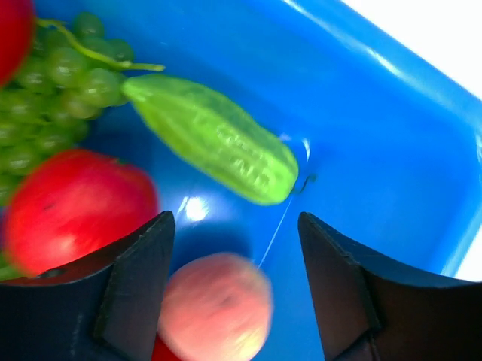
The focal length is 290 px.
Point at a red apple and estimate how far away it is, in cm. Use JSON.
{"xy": [76, 207], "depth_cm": 13.9}
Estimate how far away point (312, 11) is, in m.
0.100
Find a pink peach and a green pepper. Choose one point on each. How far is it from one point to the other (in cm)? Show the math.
Pink peach: pixel (215, 308), depth ≈ 18.3 cm
Green pepper: pixel (215, 138), depth ≈ 17.7 cm
Offset in the image plane ≈ 10.5 cm
Depth offset = 18.3 − 17.7 = 0.6 cm
Straight-line distance = √(offset in the image plane² + depth offset²) = √(10.5² + 0.6²) = 10.5 cm
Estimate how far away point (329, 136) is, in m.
0.211
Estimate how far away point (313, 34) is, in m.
0.106
